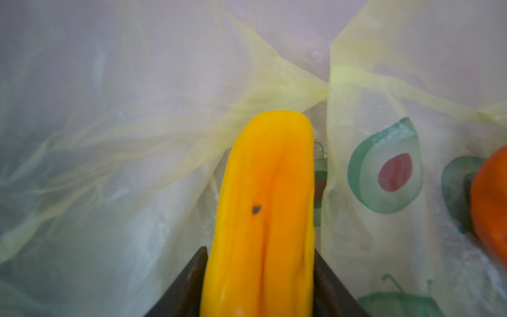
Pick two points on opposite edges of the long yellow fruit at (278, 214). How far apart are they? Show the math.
Real size ≈ 4.2 cm
Edge pixels: (217, 213), (312, 215)
Size in the image = √((312 - 217)² + (215 - 213)²) = 95 px
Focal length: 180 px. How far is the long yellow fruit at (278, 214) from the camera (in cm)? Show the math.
Depth = focal length × real size / size in the image = 180 × 4.2 / 95 = 8.0 cm
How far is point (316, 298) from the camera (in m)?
0.07
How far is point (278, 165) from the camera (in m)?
0.08
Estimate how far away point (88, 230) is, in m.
0.12
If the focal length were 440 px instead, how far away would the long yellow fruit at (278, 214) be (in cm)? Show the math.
Depth = focal length × real size / size in the image = 440 × 4.2 / 95 = 19.5 cm
